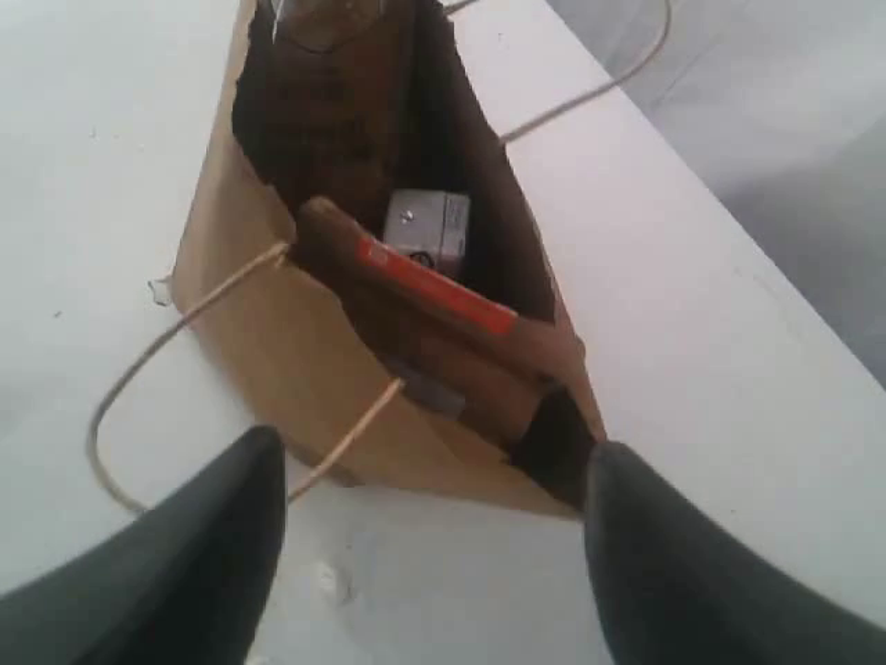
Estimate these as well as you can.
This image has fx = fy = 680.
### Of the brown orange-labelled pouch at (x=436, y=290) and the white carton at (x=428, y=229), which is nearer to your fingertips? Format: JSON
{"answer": "brown orange-labelled pouch"}

